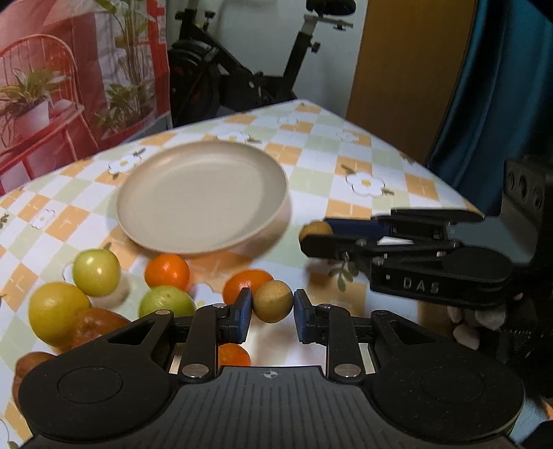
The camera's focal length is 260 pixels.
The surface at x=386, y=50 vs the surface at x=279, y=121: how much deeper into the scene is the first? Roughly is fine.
92 millimeters
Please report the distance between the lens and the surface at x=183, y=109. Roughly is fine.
1225 millimeters
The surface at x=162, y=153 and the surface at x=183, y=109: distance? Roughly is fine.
1123 millimeters
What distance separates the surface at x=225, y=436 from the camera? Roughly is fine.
39 millimeters
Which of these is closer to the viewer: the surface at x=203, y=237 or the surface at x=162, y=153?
the surface at x=203, y=237
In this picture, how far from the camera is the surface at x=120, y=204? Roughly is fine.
253 millimeters
